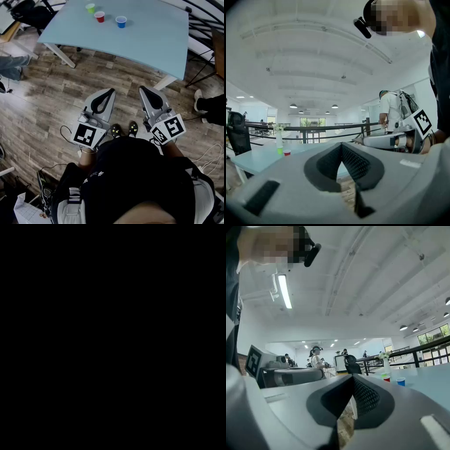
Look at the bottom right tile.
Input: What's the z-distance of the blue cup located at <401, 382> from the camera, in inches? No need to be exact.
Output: Approximately 14 inches.
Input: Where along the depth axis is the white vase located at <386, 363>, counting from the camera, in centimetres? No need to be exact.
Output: Its depth is about 88 centimetres.
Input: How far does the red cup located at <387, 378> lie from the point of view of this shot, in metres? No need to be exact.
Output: 0.53 metres from the camera.
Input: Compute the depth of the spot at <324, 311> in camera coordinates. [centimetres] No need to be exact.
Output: Close to 351 centimetres.
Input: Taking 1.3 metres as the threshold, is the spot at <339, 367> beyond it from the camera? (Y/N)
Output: Y.
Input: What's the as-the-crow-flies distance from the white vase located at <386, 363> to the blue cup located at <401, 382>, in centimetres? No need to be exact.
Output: I'd say 57 centimetres.
